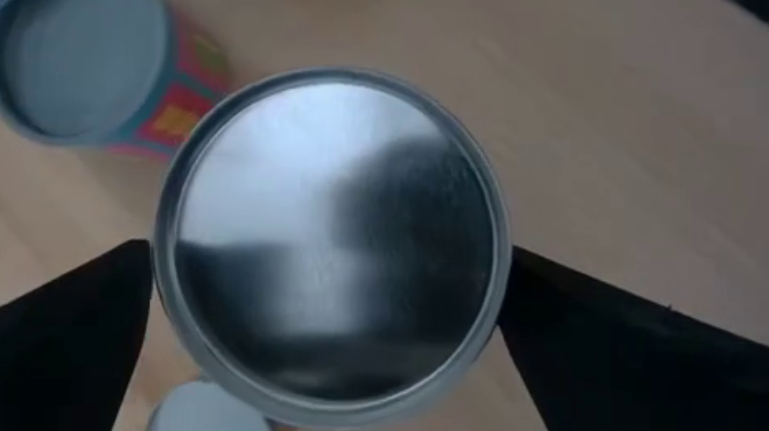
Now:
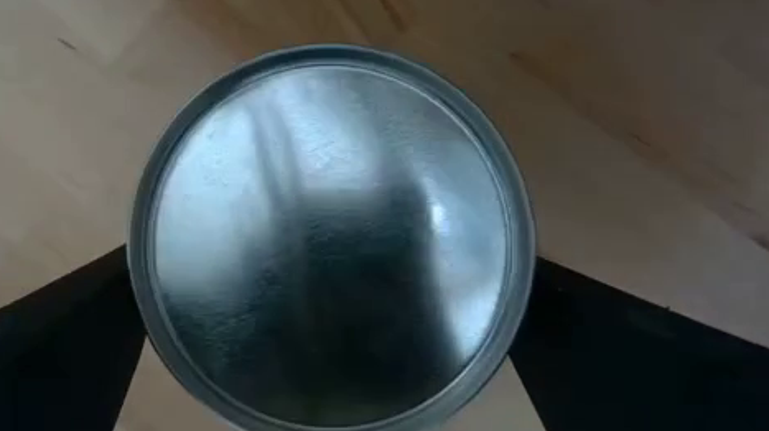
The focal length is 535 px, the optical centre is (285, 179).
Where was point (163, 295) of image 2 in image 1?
moved
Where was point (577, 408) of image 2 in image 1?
on the gripper
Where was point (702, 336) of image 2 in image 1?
on the gripper
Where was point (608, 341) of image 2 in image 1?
on the gripper
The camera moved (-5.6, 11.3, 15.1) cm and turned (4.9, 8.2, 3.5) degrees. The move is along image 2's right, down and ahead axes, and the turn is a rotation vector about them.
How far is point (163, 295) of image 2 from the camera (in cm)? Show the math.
Same point in image 1: it moved, so can't triangulate
Estimated depth ≈ 8.5 cm
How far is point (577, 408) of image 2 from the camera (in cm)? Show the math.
Same point in image 1: it moves with the camera, so can't triangulate
Estimated depth ≈ 8.1 cm
